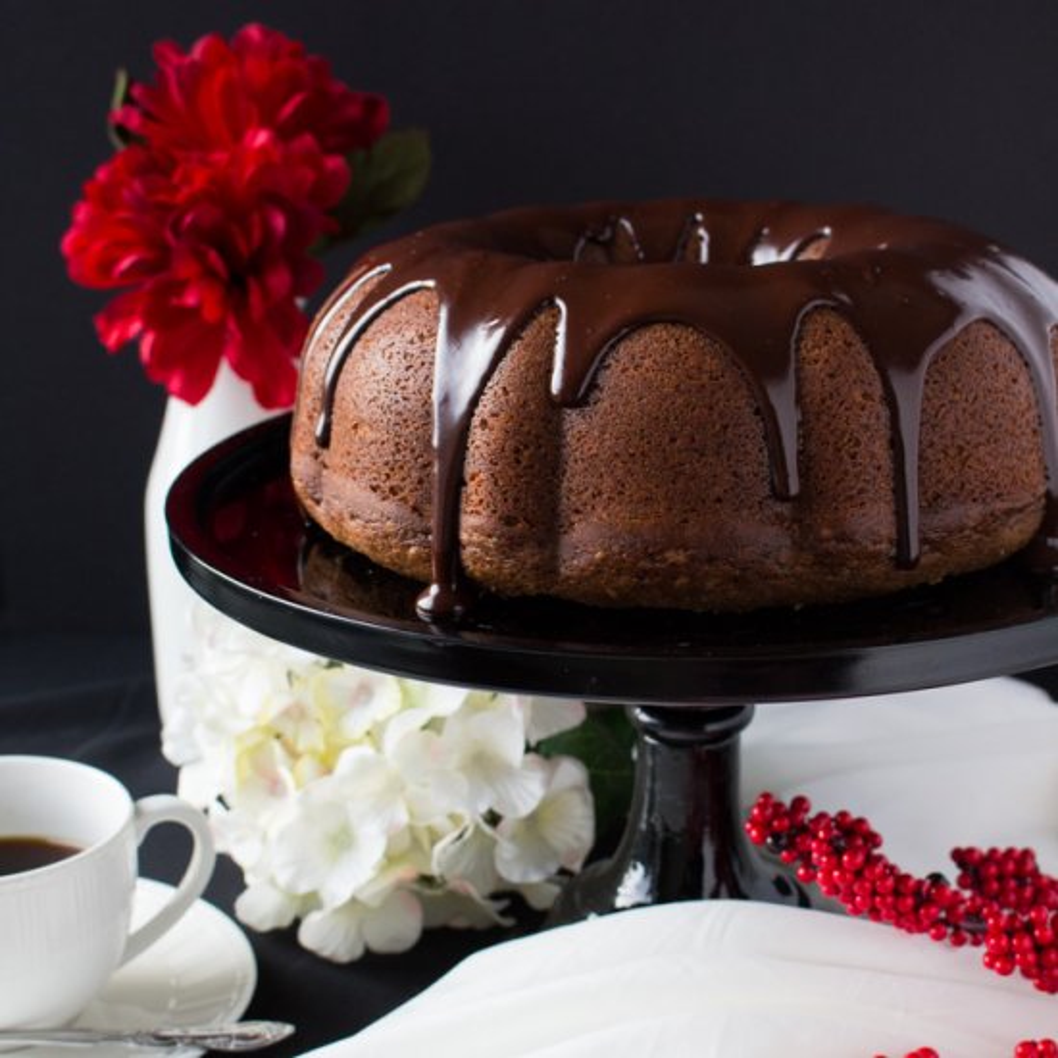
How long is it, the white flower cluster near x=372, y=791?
0.14 m
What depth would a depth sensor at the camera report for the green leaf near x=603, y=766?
0.92 m
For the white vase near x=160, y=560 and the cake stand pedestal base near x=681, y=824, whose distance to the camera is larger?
The white vase
